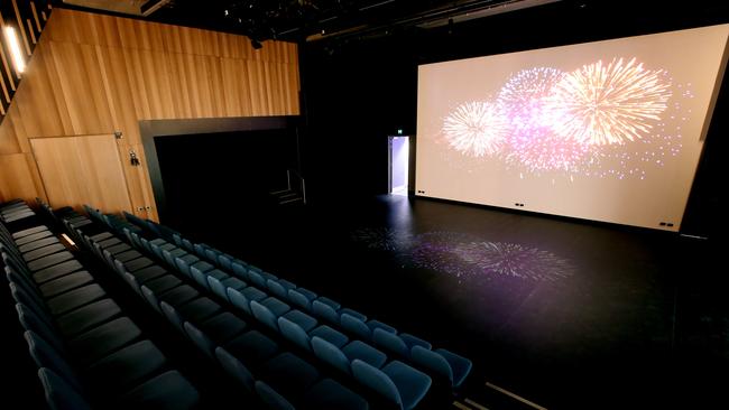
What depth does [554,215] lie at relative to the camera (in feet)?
21.8

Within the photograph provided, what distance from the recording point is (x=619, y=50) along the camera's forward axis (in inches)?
214

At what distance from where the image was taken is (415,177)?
8547 millimetres

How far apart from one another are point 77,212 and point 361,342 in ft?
18.5

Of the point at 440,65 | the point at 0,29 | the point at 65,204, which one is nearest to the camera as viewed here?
the point at 0,29

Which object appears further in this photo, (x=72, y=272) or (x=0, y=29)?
(x=0, y=29)

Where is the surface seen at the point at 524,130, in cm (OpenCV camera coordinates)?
(319, -149, 655)

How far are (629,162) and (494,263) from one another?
3.25m

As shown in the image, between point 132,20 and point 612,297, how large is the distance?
8.37 meters

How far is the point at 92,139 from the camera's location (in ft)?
18.1

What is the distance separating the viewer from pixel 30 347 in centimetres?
155

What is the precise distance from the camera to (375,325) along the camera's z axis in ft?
10.2

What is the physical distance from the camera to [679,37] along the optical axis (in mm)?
4977

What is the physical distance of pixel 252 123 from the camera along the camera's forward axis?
24.5 ft

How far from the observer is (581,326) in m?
3.47

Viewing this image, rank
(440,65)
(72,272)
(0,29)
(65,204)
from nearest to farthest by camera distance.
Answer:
(72,272)
(0,29)
(65,204)
(440,65)

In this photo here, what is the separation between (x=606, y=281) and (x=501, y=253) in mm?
1354

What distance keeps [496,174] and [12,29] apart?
27.3 feet

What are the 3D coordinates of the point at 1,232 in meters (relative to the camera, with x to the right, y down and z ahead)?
(-3.87, 0.29, 3.50)

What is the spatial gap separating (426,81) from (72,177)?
7.09m

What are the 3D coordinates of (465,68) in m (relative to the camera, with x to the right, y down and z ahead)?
(2.16, -2.91, 7.00)

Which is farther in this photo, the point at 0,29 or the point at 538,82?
the point at 538,82
